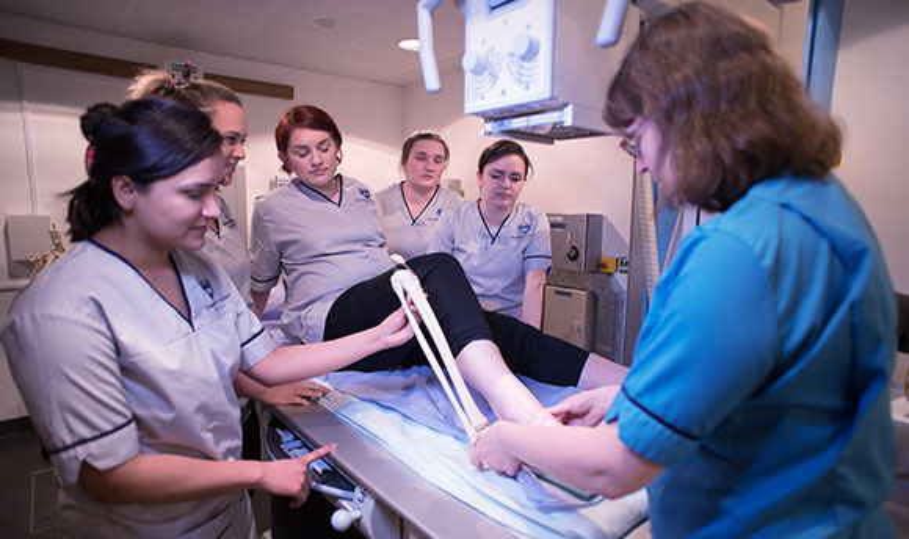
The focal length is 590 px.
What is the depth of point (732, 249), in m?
0.542
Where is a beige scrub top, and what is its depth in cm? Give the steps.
Location: (315, 249)
Edge pixels: (281, 328), (348, 177)
Apparent size = sqrt((348 - 281)**2 + (328 - 177)**2) = 165 px
Actual size ~ 41.3 cm
Distance from the camera = focal length * actual size / apparent size = 590 * 41.3 / 165 = 147.7 cm
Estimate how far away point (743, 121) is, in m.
0.566
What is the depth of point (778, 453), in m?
0.580
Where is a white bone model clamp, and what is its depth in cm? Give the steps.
Location: (419, 300)
Edge pixels: (394, 254), (475, 442)
Apparent size = sqrt((475 - 394)**2 + (442 - 254)**2) = 205 px
Actual size ~ 36.9 cm
Distance from the camera = focal length * actual size / apparent size = 590 * 36.9 / 205 = 106.2 cm
